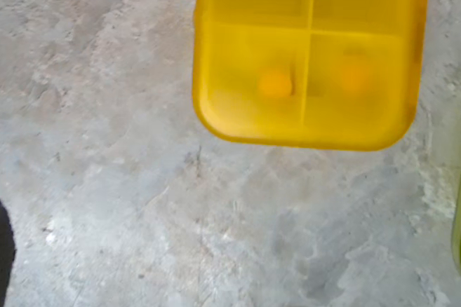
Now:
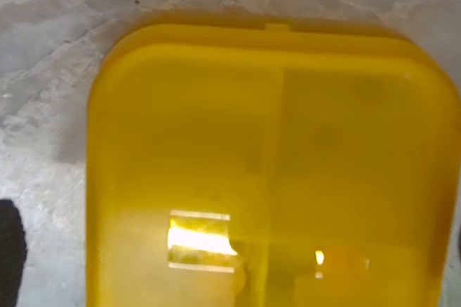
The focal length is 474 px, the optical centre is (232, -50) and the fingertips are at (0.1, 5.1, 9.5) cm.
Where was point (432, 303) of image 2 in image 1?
[415, 82]
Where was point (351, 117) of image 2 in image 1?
out of view
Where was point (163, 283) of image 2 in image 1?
[243, 72]
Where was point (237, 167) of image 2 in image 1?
out of view
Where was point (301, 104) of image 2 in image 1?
out of view
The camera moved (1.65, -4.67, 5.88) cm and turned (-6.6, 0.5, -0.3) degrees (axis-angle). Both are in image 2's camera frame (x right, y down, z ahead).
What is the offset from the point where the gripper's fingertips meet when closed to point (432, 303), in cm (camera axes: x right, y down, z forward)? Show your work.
Same point in image 1: (415, 82)
Lens distortion: small
With the camera's turn undone = (415, 82) rotated by (6.6, -0.5, 0.3) degrees = (405, 25)
Shift in y = 25 - 303 = -278 px
Pixels from centre = 25 - (-50) = 75 px
Depth = (focal length * move down - pixels from centre * move ahead) / shift = (474 * (-4.67) - 75 * 5.88) / (-278) = (-2213.58 - 441) / (-278) = -2654.58 / (-278) = 9.5 cm
Right of the camera ~ 4.1 cm
Down from the camera ~ 6.6 cm
From the fingertips = (right, down, depth) - fingertips = (4.1, 6.6, 9.5) - (0.1, 5.1, 9.5) = (4.0, 1.5, 0.0) cm
Between the fingers? maybe
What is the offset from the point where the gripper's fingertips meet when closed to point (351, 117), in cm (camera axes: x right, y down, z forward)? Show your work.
Same point in image 1: out of view, so can't triangulate
Depth by eye ~ 9.2 cm
Right of the camera ~ 2.3 cm
Down from the camera ~ 3.0 cm
From the fingertips = (right, down, depth) - fingertips = (2.3, 3.0, 9.2) - (0.1, 5.1, 9.5) = (2.2, -2.1, -0.3) cm
Between the fingers? no
